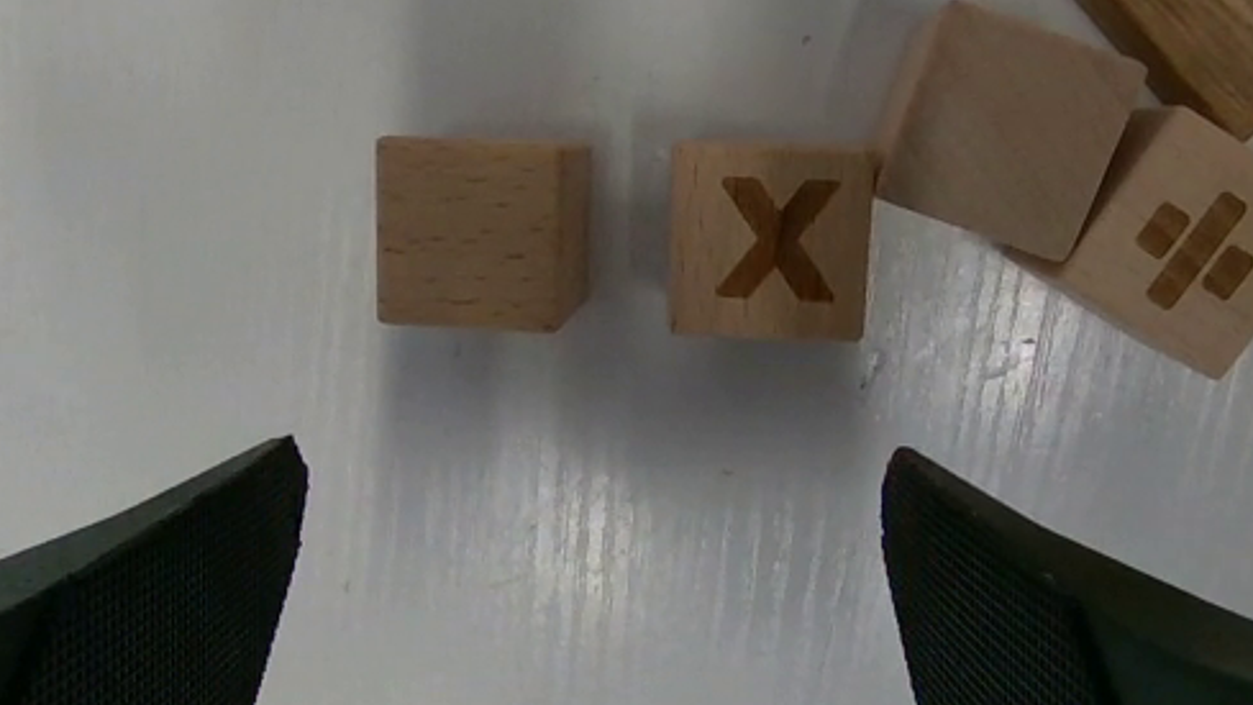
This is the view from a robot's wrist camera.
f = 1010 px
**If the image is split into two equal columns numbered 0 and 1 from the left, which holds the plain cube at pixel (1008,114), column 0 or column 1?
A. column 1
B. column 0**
A

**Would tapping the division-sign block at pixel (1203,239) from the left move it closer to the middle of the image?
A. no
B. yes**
A

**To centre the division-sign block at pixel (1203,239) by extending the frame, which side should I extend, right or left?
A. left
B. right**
B

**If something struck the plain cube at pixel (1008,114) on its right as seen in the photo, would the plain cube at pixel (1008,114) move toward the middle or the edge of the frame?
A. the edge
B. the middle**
B

